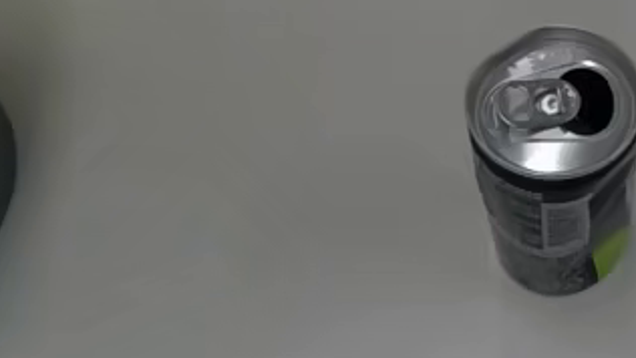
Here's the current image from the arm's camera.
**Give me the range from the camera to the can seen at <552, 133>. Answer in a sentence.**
Along the camera's viewing axis, the can seen at <552, 133> is 229 mm out.

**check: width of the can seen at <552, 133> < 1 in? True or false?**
false

